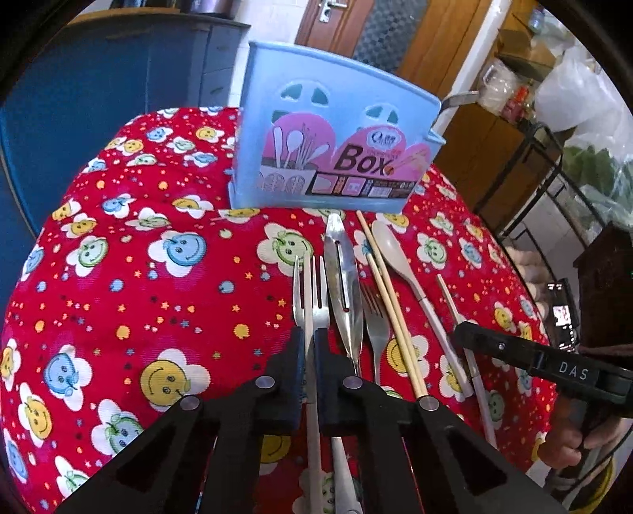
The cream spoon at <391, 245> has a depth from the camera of 20.5cm.
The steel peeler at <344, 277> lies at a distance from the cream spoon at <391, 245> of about 6.6cm.
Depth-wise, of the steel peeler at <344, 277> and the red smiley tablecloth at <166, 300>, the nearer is the red smiley tablecloth.
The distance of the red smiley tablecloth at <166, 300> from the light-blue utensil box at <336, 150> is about 15.4cm.
